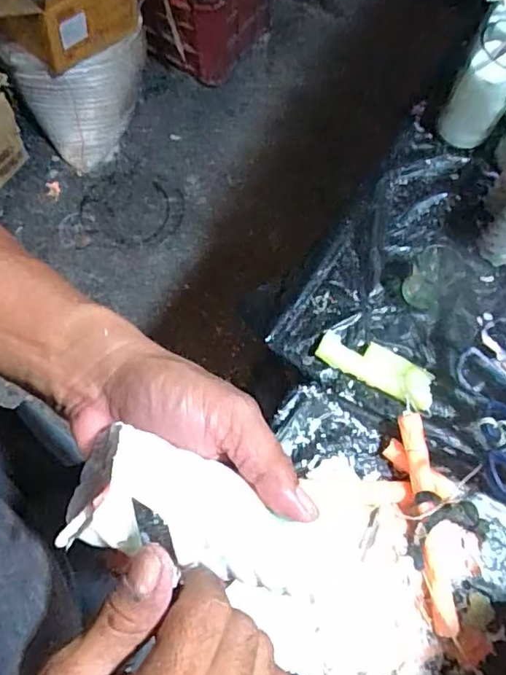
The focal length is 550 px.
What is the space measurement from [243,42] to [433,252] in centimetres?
140.7

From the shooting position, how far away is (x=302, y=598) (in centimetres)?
49.3

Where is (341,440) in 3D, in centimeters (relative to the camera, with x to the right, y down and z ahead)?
(8.9, 10.3, 55.4)

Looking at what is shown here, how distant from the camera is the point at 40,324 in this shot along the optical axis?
288mm

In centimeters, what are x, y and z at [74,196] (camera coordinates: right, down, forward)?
(-46.6, -36.9, 145.5)

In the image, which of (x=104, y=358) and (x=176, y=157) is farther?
(x=176, y=157)

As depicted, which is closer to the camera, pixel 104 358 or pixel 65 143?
pixel 104 358

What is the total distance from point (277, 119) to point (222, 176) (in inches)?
10.82

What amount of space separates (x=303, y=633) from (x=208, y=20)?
1.469 meters

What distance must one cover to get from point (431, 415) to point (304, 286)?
19.2 centimetres

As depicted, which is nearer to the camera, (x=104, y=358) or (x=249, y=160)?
(x=104, y=358)

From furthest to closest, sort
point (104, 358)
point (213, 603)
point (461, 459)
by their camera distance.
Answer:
point (461, 459) → point (104, 358) → point (213, 603)

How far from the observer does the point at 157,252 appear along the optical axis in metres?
1.443

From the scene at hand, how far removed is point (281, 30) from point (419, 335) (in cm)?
152.6

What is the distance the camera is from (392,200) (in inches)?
25.77

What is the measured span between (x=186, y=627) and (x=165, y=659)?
0.013m

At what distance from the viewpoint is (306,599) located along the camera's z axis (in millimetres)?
492

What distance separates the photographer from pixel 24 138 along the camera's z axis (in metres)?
1.454

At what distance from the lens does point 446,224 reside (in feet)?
2.128

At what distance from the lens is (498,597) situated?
50.9cm

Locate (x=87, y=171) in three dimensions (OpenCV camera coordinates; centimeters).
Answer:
(-44.3, -44.5, 149.2)

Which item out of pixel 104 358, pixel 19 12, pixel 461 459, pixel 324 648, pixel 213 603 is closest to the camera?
pixel 213 603

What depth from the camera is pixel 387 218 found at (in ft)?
2.100
